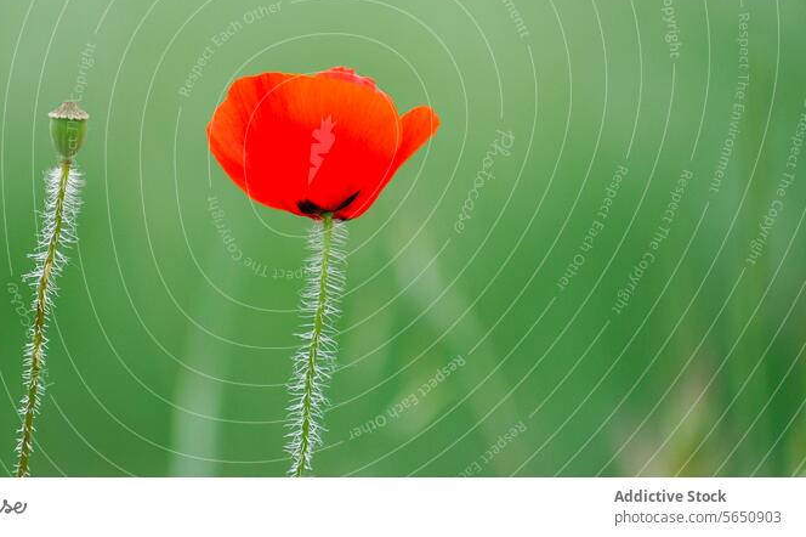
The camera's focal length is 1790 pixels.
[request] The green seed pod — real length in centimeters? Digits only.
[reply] 1.5
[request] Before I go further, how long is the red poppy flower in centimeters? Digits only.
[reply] 5.5
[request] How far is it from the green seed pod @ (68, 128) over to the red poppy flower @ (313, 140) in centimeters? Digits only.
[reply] 6.1
